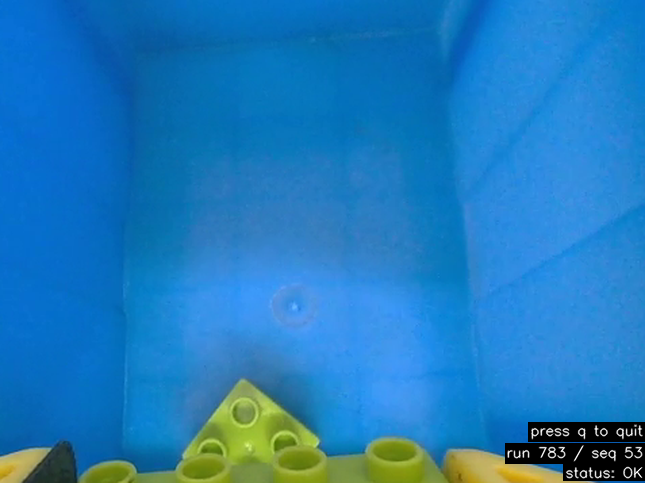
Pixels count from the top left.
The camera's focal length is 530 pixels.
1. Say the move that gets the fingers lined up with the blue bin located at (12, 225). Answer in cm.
Left: 6 centimeters and up: 3 centimeters
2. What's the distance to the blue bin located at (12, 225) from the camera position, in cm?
About 13 centimeters
